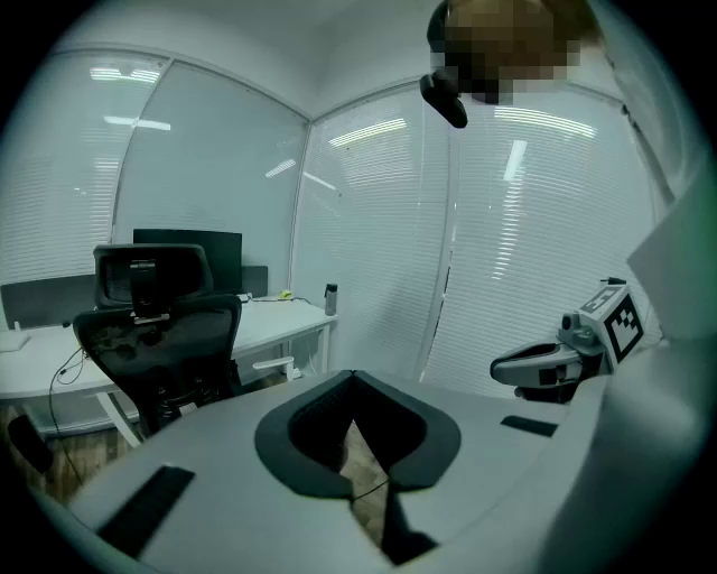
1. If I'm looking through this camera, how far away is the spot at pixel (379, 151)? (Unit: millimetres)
879 mm
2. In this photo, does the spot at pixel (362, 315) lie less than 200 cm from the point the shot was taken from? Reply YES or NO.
YES
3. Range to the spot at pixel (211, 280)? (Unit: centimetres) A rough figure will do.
42 cm
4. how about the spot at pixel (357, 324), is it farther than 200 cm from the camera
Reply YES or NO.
NO
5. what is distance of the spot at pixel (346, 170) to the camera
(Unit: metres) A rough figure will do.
1.02 m
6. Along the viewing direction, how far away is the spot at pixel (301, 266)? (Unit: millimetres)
1338 mm
